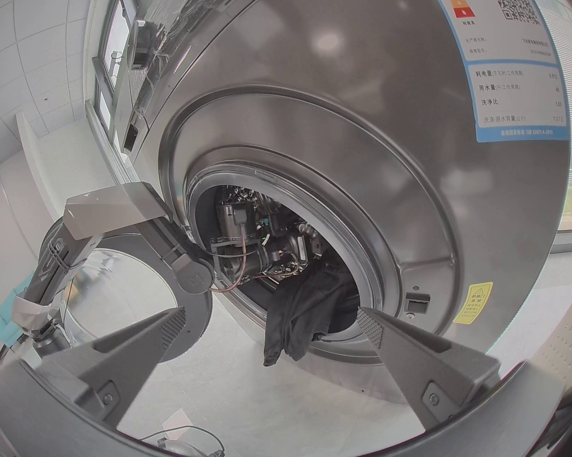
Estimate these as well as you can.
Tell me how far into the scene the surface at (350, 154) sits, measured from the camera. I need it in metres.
0.105 metres
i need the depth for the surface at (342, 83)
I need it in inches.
3.1 inches
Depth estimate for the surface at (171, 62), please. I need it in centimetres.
10.7 centimetres
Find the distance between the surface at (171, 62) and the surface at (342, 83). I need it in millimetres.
153 millimetres
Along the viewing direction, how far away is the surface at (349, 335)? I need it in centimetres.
23.5 centimetres
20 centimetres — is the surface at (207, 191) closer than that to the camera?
no
